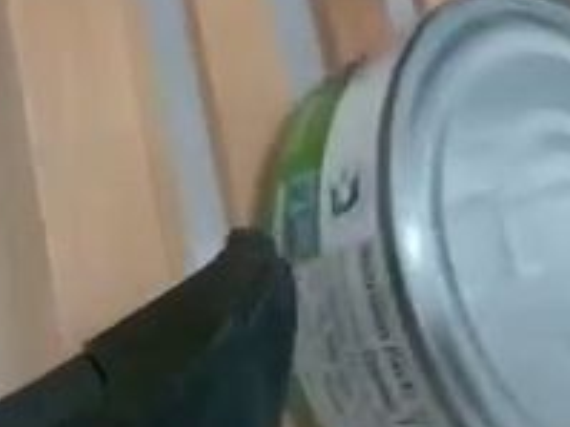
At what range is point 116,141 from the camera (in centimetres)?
13.3

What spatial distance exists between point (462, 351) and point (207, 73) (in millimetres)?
59

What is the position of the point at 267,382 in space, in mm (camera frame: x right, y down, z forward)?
(-1, 17, 95)

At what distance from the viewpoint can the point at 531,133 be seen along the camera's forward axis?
0.14 metres

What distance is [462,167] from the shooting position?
0.13m

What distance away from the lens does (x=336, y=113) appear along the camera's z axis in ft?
0.46

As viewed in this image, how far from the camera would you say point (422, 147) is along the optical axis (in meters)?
0.13

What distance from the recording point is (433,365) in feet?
0.39

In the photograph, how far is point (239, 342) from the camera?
85 millimetres

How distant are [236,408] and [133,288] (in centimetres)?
4.8

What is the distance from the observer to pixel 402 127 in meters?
0.13

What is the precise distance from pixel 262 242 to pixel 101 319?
32 millimetres

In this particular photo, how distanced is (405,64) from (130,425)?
79 millimetres

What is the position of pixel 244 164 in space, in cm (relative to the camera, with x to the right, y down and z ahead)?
(-0.6, -0.8, 14.7)

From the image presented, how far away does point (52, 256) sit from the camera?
0.409 feet

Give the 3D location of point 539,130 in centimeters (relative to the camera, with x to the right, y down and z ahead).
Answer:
(4.0, -1.3, 14.2)
